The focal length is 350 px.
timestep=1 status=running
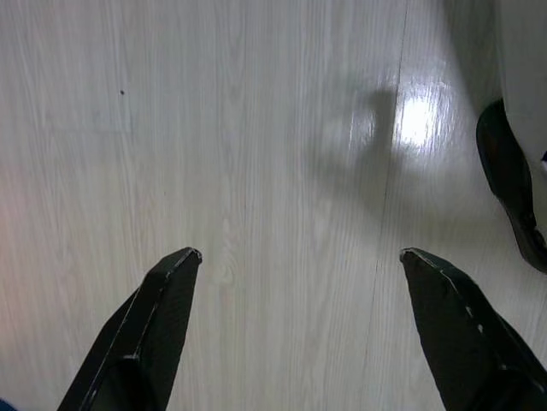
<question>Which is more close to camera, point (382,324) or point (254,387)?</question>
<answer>point (382,324)</answer>
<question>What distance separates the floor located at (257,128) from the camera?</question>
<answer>20.2 inches</answer>
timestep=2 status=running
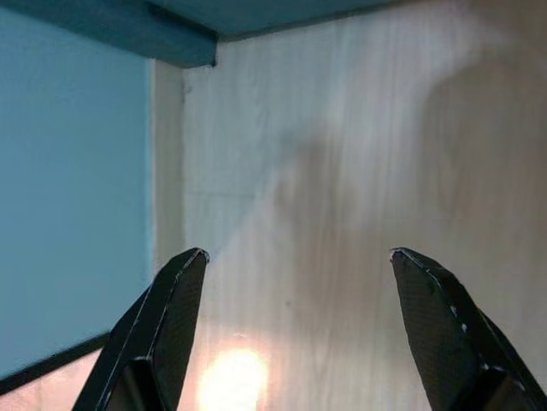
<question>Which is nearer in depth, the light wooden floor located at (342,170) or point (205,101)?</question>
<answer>the light wooden floor located at (342,170)</answer>
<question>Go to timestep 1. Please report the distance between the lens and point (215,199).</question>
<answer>21.9 inches</answer>
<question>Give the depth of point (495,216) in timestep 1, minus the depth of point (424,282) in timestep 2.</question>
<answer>14.2 inches</answer>
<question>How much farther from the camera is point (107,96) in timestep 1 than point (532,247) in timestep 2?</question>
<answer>8.9 inches</answer>
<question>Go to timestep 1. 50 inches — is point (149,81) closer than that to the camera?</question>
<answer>yep</answer>
